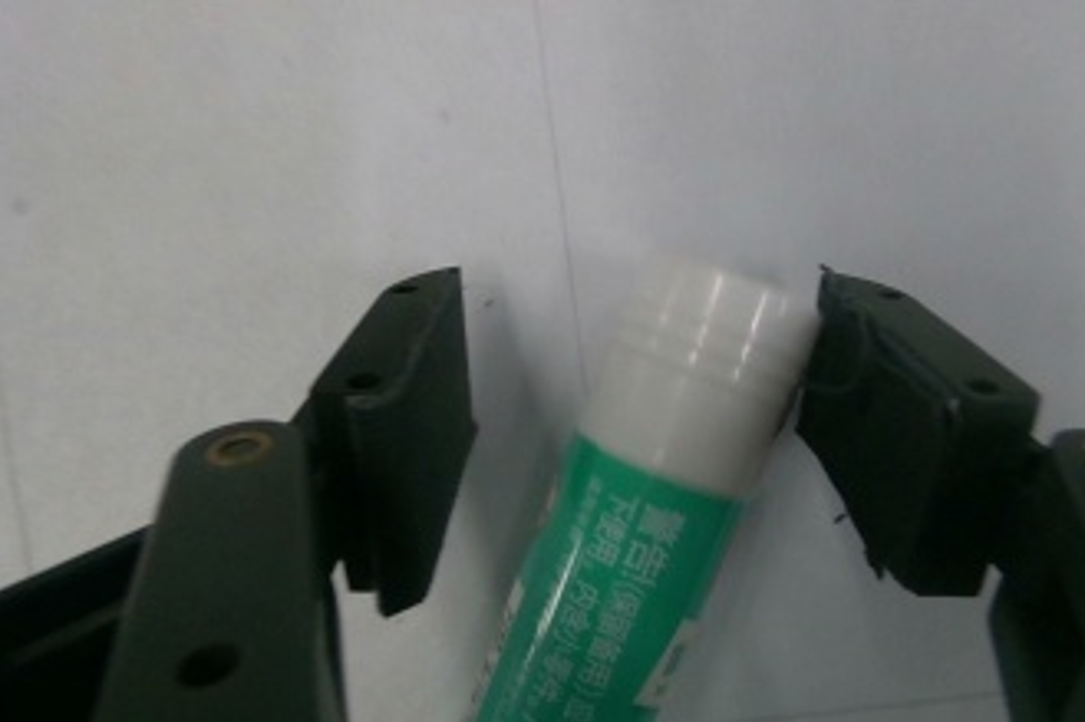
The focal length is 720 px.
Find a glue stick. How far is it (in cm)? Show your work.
Location: (713, 337)
Endpoints: (550, 510), (711, 577)
Size in the image = √((711 - 550)² + (577 - 510)²) = 174 px
Actual size ≈ 2.2 cm
Distance = focal length · actual size / size in the image = 720 · 2.2 / 174 = 9.1 cm
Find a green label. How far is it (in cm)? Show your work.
Location: (608, 598)
Endpoints: (509, 610), (671, 675)
Size in the image = √((671 - 509)² + (675 - 610)²) = 175 px
Actual size ≈ 2.2 cm
Distance = focal length · actual size / size in the image = 720 · 2.2 / 175 = 9.1 cm
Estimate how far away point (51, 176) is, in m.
0.11
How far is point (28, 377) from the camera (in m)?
0.11
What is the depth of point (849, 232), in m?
0.11
